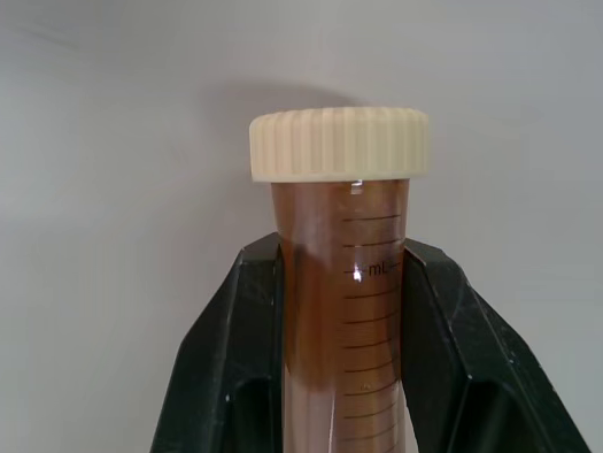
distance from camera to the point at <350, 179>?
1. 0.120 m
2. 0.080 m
2. 0.080 m
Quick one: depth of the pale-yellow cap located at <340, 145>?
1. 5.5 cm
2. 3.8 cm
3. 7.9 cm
3. 7.9 cm
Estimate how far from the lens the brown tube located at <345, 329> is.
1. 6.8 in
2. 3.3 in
2. 3.3 in
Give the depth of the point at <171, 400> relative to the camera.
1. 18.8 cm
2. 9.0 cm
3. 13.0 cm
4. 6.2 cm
4. 6.2 cm
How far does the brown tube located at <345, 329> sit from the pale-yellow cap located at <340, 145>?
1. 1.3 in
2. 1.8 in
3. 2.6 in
1. 1.3 in
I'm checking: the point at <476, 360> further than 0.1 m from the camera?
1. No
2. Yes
1. No
